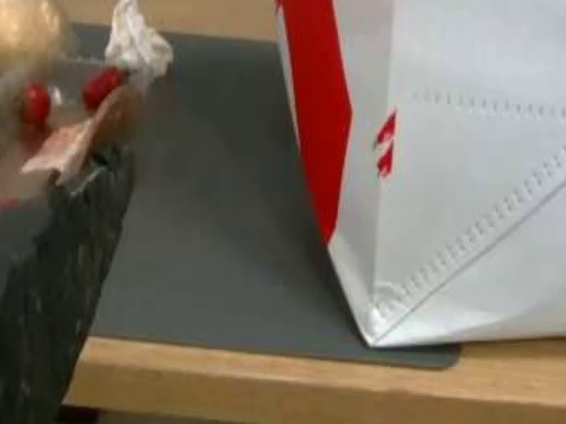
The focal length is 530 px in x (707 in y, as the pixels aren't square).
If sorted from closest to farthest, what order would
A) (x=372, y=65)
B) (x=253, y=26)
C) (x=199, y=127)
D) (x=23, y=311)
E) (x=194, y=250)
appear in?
(x=23, y=311) < (x=372, y=65) < (x=194, y=250) < (x=199, y=127) < (x=253, y=26)

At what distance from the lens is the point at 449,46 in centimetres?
22.2

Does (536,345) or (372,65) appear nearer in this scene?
(372,65)

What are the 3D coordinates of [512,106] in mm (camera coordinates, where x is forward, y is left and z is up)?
(227, -101, 35)

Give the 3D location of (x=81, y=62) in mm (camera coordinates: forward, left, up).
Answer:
(438, 163, 92)

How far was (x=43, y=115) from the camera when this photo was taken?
39.5 centimetres

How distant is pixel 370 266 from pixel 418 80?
7.1 centimetres

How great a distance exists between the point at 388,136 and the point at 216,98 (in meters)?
0.275

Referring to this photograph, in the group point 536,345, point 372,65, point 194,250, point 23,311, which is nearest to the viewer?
point 23,311

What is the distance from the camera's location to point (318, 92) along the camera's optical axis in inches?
10.45

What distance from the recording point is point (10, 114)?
387 mm

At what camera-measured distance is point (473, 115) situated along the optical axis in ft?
0.751

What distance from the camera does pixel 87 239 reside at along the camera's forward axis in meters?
0.106

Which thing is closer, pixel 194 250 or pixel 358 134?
pixel 358 134

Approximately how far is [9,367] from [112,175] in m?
0.041

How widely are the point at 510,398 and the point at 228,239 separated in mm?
170

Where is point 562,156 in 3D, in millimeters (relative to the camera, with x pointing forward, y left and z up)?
(232, -126, 19)

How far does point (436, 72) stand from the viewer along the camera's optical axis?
22.5cm

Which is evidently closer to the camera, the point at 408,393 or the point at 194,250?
the point at 408,393

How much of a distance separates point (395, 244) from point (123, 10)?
14.16 inches

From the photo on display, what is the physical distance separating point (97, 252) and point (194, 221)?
0.232 meters

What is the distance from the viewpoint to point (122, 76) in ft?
1.413

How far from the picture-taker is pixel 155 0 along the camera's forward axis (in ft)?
2.275
